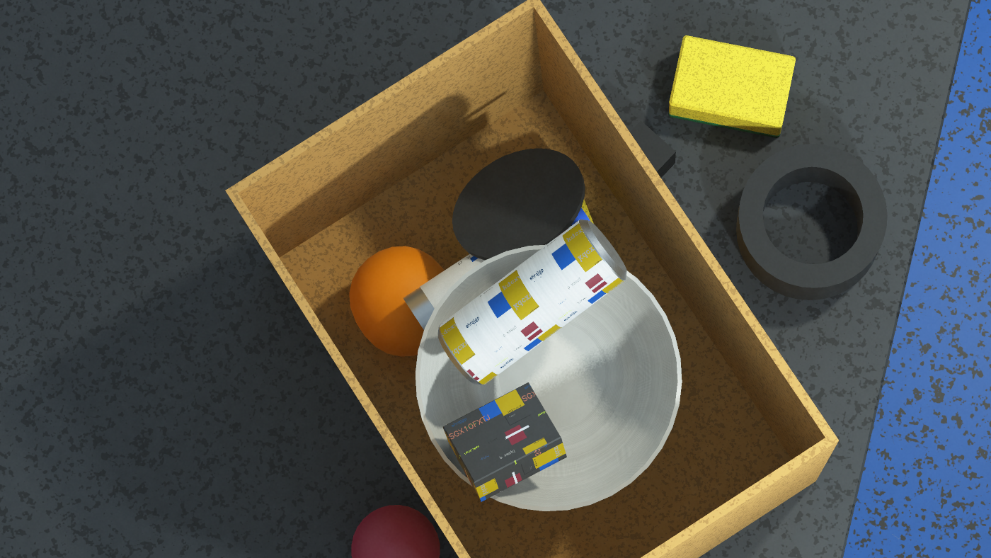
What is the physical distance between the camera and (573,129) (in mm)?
2014

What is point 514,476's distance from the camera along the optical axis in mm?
1828

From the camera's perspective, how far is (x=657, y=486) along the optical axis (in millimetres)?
1976

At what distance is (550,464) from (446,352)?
11.2 cm

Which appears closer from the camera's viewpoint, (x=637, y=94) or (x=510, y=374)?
(x=510, y=374)

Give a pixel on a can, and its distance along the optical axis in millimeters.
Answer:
[531, 302], 1797 millimeters

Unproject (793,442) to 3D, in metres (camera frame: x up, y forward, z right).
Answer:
(-0.121, 1.913, 0.221)

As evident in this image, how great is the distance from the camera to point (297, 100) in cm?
205.5

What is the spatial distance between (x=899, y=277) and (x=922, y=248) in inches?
34.25

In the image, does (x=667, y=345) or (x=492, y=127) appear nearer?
(x=667, y=345)

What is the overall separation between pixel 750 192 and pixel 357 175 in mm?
299

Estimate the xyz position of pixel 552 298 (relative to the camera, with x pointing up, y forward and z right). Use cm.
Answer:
(-1.4, 179.5, 4.0)

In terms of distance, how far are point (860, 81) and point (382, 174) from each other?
1.261 feet

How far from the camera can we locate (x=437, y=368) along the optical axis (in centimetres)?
187.3

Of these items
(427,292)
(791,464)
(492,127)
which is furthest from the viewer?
(492,127)

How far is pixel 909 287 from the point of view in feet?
9.35

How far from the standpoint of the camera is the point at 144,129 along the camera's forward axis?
205.7 centimetres

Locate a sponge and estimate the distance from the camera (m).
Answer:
(731, 86), 2.002 m

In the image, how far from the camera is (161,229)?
2039 millimetres
